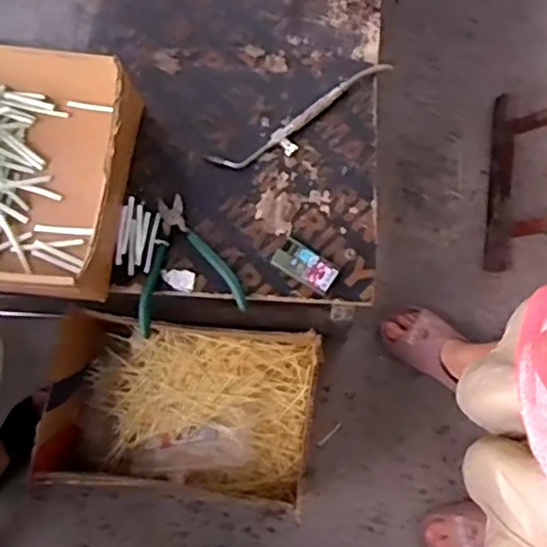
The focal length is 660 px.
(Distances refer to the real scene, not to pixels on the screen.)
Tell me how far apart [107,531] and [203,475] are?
317 mm

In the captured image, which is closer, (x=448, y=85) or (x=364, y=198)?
(x=364, y=198)

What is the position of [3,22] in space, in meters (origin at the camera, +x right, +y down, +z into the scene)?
(-0.320, -0.300, 0.804)

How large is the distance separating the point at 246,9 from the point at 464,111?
67.3 cm

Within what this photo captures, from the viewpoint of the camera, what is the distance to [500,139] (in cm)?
127.6

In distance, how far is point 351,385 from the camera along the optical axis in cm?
122.6

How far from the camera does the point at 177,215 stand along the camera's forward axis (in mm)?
716

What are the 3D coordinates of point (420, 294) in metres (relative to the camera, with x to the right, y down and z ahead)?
(0.283, 0.040, 1.255)

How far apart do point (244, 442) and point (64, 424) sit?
0.273 meters

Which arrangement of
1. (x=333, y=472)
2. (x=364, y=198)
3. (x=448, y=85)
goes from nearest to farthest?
(x=364, y=198) < (x=333, y=472) < (x=448, y=85)

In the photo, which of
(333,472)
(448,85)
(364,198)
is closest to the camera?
(364,198)

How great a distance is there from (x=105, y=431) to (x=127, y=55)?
0.580m

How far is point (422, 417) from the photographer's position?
1.236 metres

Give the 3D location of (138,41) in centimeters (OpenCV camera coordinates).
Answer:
(-15.6, -27.2, 78.1)

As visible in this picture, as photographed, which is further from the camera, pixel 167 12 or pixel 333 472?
pixel 333 472

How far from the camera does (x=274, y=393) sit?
1.035 m

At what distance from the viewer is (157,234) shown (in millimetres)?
714

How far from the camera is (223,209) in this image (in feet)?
2.375

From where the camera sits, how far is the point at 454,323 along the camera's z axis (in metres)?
1.254

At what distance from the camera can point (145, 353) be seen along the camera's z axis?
3.476ft

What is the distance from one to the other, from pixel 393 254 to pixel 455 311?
164 millimetres

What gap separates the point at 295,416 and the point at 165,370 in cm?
21.6
